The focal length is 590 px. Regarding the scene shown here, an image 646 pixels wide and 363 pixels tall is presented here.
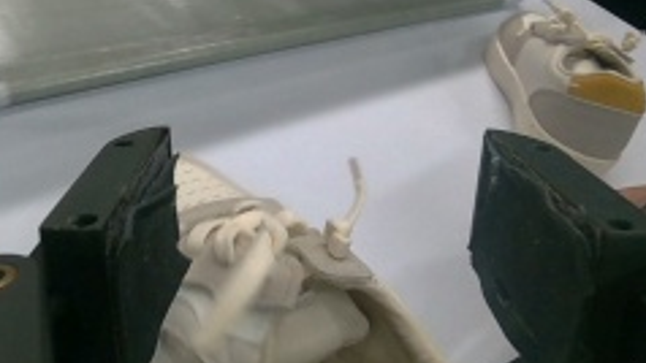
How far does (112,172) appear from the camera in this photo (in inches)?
3.40

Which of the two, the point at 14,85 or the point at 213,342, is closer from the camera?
the point at 213,342

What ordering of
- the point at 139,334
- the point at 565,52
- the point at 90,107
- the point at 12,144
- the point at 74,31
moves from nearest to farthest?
the point at 139,334 < the point at 12,144 < the point at 90,107 < the point at 74,31 < the point at 565,52

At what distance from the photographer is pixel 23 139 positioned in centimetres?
25.2

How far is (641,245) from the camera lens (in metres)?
0.076

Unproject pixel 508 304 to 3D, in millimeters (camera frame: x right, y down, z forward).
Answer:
(31, 21, 100)

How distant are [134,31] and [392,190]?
0.562 ft

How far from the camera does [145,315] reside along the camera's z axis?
0.086 meters

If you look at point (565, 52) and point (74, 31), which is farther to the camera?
point (565, 52)

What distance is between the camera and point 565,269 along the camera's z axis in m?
0.084

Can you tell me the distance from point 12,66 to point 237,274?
0.199 m

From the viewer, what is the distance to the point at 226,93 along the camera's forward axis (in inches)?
12.60

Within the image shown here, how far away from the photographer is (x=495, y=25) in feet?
1.642

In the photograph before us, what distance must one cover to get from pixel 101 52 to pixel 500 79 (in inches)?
10.58

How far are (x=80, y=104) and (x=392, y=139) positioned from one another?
0.168 m

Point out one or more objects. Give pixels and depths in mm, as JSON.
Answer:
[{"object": "shoe", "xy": [313, 356], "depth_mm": 162}]

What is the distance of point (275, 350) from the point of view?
15.3cm

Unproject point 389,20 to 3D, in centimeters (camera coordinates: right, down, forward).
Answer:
(4.8, -11.7, 43.2)
